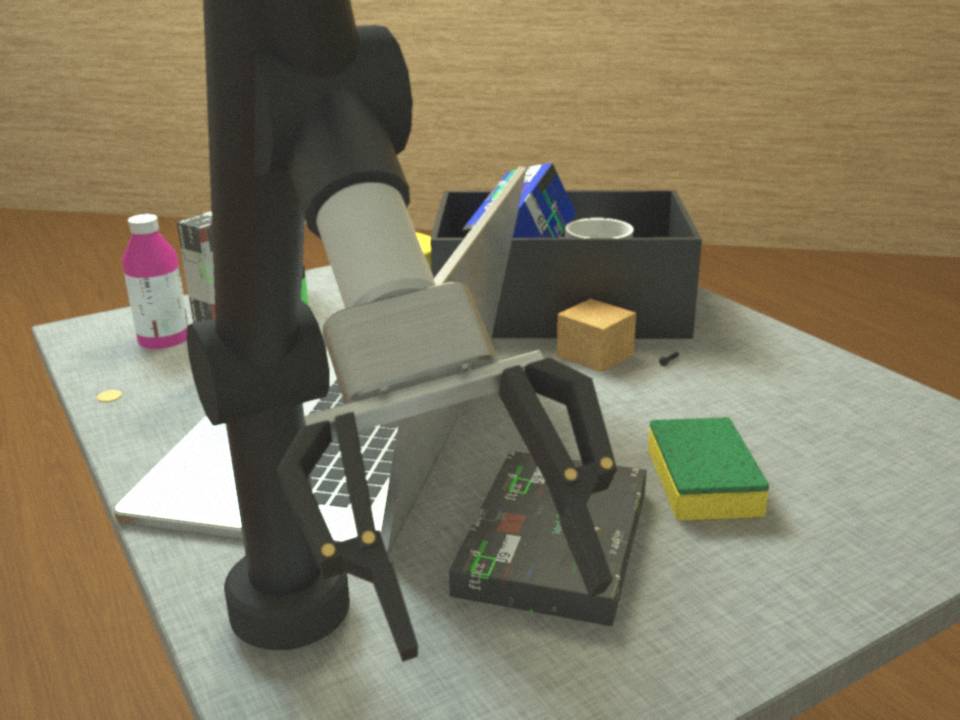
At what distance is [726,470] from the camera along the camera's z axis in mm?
777

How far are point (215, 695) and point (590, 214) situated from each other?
2.643ft

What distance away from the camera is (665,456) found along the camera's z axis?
2.621ft

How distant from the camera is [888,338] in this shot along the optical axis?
2863 mm

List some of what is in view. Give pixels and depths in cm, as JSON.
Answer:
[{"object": "bottle", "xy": [154, 286], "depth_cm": 105.4}]

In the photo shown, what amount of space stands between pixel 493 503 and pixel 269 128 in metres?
0.406

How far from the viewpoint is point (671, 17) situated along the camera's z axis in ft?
10.985

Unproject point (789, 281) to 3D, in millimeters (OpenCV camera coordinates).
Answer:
(1084, -275, 3302)

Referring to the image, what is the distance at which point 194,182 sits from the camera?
4.019 meters

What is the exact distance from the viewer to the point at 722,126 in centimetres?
347.2

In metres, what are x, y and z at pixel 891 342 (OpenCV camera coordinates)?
(1.239, -0.053, 2.837)

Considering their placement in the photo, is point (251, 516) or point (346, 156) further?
point (251, 516)

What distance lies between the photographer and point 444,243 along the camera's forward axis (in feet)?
3.444

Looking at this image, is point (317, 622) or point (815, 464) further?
point (815, 464)

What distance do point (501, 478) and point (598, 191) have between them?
55.0 centimetres

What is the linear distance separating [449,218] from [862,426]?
1.914 ft

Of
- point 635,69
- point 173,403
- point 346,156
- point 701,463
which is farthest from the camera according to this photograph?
point 635,69

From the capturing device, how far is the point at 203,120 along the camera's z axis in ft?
12.757
